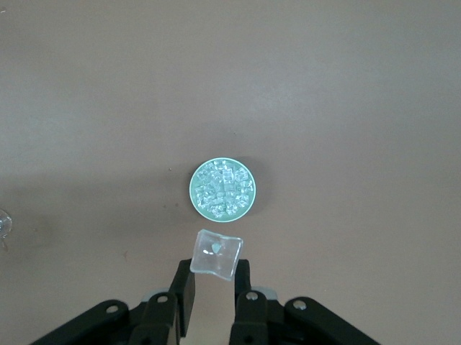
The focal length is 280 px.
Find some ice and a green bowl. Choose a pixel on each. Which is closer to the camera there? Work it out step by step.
Ice: at (217, 251), depth: about 16.6 cm
Green bowl: at (205, 187), depth: about 57.8 cm
Depths: 16.6 < 57.8
Closer to the camera: ice
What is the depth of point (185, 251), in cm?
64.5
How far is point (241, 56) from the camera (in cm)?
57.3
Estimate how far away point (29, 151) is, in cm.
60.9
